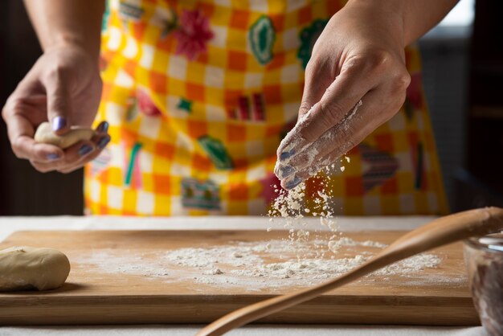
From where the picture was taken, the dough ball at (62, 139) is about ninety-nine centimetres away.
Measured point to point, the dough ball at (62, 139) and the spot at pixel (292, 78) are twenty-six centimetres apart.
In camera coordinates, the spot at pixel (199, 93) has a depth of one hundred twelve centimetres.
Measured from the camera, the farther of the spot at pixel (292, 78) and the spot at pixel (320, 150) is the spot at pixel (292, 78).
